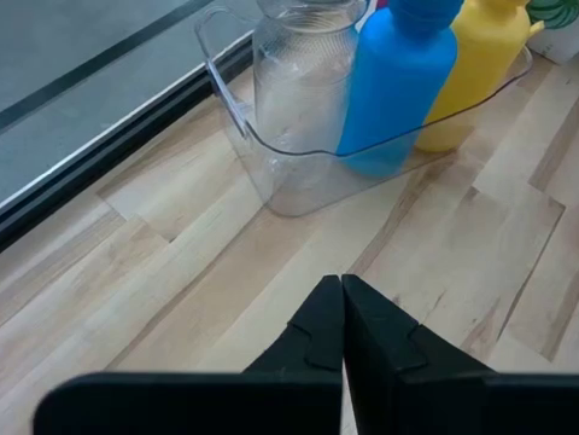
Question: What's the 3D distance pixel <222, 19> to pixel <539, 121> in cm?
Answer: ~35.8 cm

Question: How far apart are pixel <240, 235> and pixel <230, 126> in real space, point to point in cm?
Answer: ~11.6 cm

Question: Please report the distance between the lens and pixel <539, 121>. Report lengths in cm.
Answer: ~42.9 cm

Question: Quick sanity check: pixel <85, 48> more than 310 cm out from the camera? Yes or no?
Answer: no

